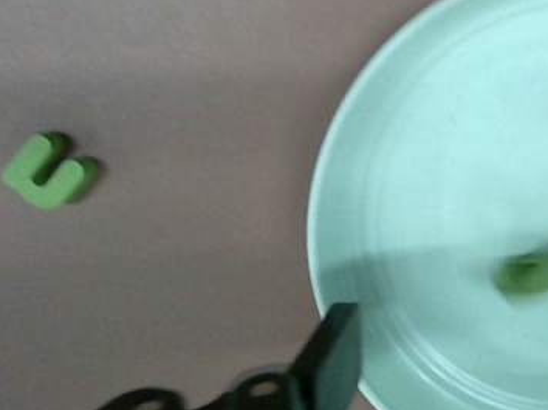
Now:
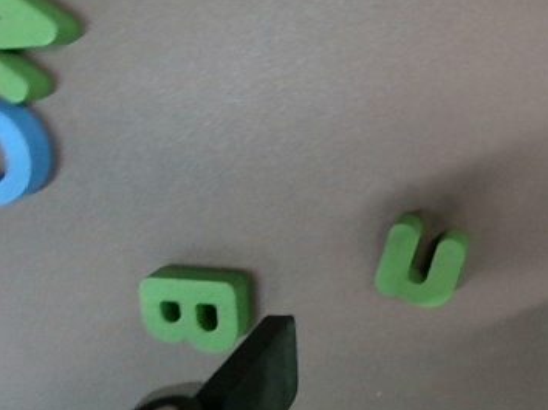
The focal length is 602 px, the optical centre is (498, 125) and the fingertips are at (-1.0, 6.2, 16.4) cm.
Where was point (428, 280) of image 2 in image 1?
[47, 186]
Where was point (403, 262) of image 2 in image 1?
[31, 165]
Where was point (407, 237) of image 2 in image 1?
[42, 147]
